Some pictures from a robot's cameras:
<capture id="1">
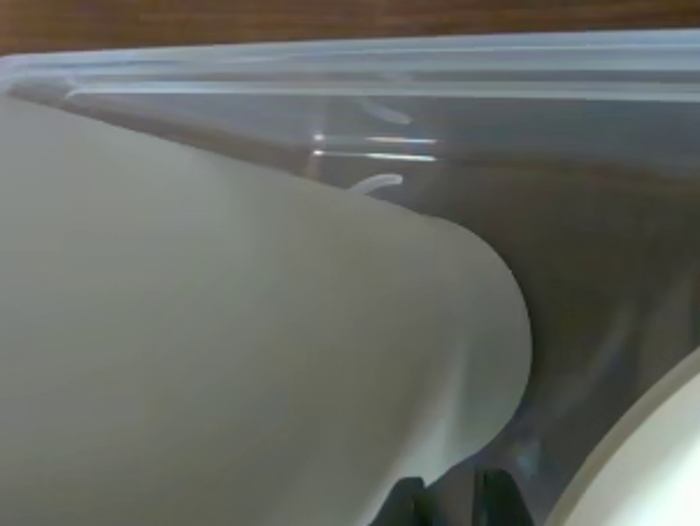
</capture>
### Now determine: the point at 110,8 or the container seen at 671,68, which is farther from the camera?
the point at 110,8

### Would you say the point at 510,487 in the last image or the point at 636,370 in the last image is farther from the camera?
the point at 636,370 in the last image

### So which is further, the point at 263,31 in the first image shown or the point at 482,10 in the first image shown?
the point at 263,31 in the first image shown

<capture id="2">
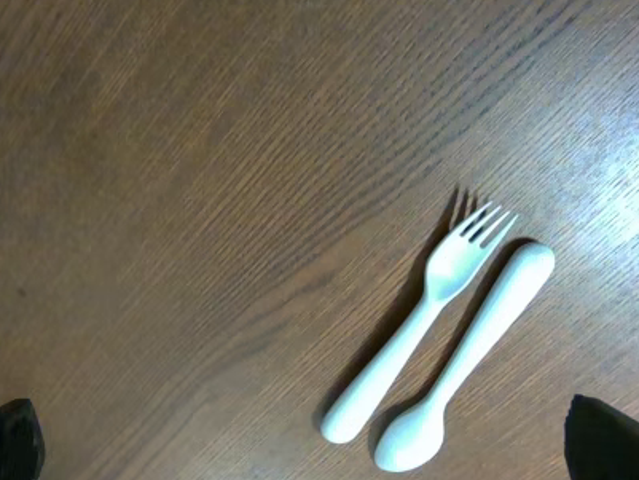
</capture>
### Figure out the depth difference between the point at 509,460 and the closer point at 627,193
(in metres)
about 0.057 m

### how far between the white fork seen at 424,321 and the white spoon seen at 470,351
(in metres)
about 0.034 m

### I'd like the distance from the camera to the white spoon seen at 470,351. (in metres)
about 0.279 m

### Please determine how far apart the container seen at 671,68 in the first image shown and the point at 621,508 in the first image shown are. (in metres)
about 0.058 m

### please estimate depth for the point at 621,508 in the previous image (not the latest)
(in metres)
about 0.099 m

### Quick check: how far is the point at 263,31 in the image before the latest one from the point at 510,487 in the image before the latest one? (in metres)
about 0.198 m

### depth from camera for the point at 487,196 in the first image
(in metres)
about 0.203 m

